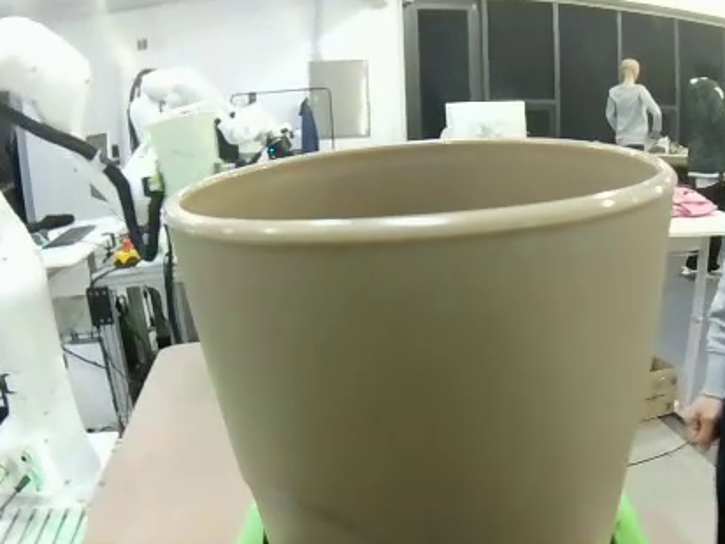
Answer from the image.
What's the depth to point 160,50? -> It's 5.71 metres away.
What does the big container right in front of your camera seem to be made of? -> Smooth, probably plastic
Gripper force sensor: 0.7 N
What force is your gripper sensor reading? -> My gripper force sensor reads 0.7 N.
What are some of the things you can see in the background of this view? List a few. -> White robot arms, mannequin, clothes rack, tables
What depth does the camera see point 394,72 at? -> 6.05 metres or so.
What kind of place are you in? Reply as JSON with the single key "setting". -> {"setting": "indoor robotics lab or workshop"}
